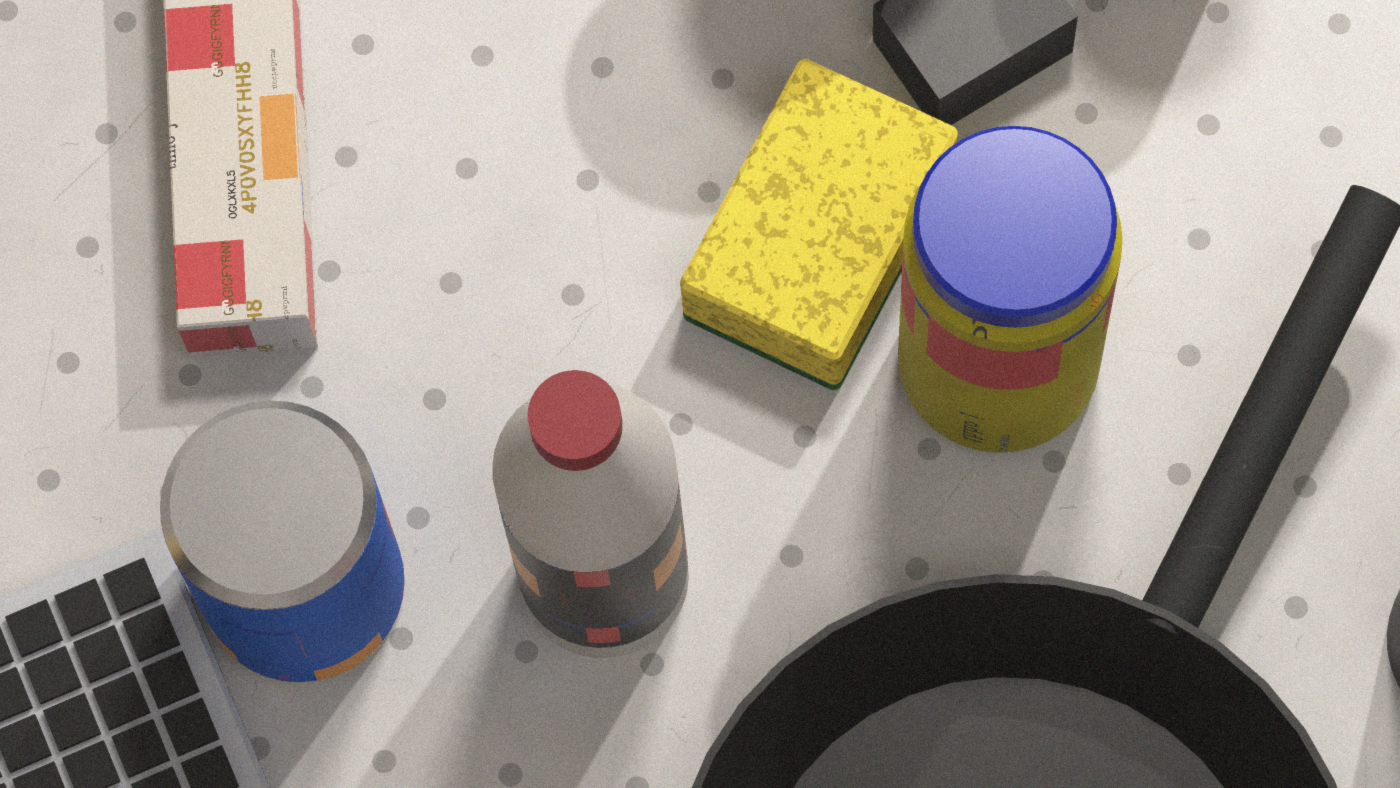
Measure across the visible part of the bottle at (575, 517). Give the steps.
Real size ≈ 6.0 cm
Edges: (506, 534), (679, 493)
Apparent size = sqrt((679 - 506)^2 + (534 - 493)^2) = 178 px
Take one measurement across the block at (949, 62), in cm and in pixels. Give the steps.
Real size ≈ 6.3 cm
Edges: (888, 62), (1055, 62)
Apparent size = 1055 - 888 = 167 px
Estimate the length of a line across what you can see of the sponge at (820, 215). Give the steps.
Real size ≈ 10.6 cm
Edges: (752, 352), (881, 94)
Apparent size = sqrt((881 - 752)^2 + (352 - 94)^2) = 288 px
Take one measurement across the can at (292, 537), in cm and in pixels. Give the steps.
Real size ≈ 7.2 cm
Edges: (189, 589), (379, 494)
Apparent size = sqrt((379 - 189)^2 + (589 - 494)^2) = 212 px
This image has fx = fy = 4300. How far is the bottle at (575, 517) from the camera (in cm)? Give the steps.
Depth = focal length * real size / apparent size = 4300 * 6.0 / 178 = 144.9 cm
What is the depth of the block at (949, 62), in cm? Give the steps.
Depth = focal length * real size / apparent size = 4300 * 6.3 / 167 = 162.2 cm
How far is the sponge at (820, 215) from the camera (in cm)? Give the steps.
Depth = focal length * real size / apparent size = 4300 * 10.6 / 288 = 158.3 cm
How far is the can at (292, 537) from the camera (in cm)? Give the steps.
Depth = focal length * real size / apparent size = 4300 * 7.2 / 212 = 146.0 cm
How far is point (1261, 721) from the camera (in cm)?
150.2
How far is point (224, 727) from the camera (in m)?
1.534
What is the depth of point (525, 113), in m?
1.619
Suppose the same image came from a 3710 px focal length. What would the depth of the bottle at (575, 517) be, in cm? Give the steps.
Depth = focal length * real size / apparent size = 3710 * 6.0 / 178 = 125.1 cm
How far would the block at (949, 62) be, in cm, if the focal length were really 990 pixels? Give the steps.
Depth = focal length * real size / apparent size = 990 * 6.3 / 167 = 37.3 cm
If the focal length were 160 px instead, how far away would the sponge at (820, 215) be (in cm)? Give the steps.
Depth = focal length * real size / apparent size = 160 * 10.6 / 288 = 5.9 cm
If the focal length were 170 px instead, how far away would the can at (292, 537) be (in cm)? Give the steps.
Depth = focal length * real size / apparent size = 170 * 7.2 / 212 = 5.8 cm
